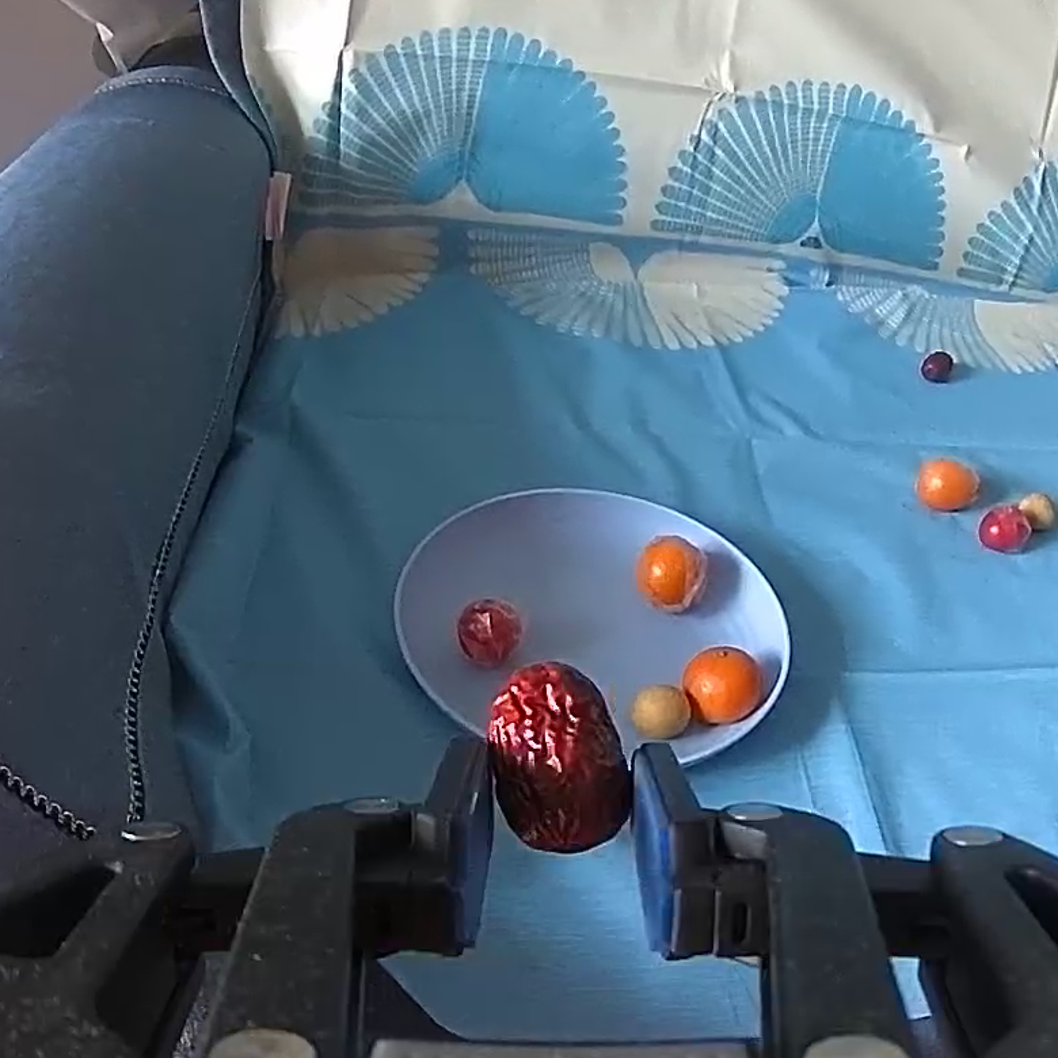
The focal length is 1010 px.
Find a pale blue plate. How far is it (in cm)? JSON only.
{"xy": [560, 554], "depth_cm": 55.6}
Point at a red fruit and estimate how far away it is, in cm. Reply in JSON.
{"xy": [552, 738], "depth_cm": 14.5}
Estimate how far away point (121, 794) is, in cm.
33.8
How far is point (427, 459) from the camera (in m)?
0.626
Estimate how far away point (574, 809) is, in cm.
14.0
